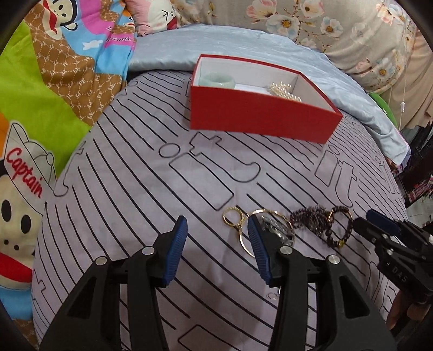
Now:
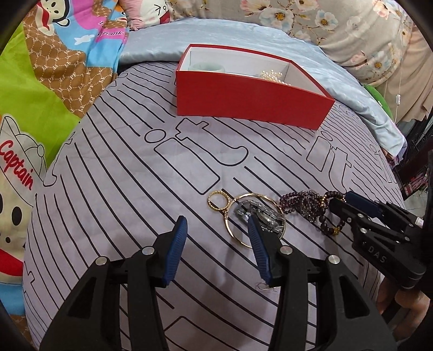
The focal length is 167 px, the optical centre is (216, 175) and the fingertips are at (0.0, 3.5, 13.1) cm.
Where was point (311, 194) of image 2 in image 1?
[319, 210]
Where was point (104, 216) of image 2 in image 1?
[120, 229]
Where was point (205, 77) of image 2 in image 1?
[219, 93]
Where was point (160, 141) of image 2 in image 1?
[175, 156]
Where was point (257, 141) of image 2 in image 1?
[269, 157]
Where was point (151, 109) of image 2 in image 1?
[163, 122]
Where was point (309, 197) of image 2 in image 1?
[317, 212]
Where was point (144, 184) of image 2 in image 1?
[160, 199]
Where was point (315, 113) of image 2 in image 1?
[324, 128]
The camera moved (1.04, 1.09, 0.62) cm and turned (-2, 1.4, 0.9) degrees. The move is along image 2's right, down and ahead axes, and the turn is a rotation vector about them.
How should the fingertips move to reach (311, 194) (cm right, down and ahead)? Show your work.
Match in image 1: (319, 210)
Lens distortion: too large to triangulate
Depth ≈ 15.4 cm
Right of the camera ≈ 10.0 cm
Down from the camera ≈ 2.1 cm
Offset = (right, down, depth) - fingertips = (10.0, 2.1, 15.4) - (0.0, 3.5, 13.1) = (10.0, -1.4, 2.3) cm
If I closed now, would that point be between the fingertips? no
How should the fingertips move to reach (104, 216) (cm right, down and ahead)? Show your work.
Match in image 1: (120, 229)
Lens distortion: too large to triangulate
Depth ≈ 12.7 cm
Right of the camera ≈ -10.5 cm
Down from the camera ≈ 3.9 cm
Offset = (right, down, depth) - fingertips = (-10.5, 3.9, 12.7) - (0.0, 3.5, 13.1) = (-10.5, 0.4, -0.4) cm
If I closed now, would that point be between the fingertips? no
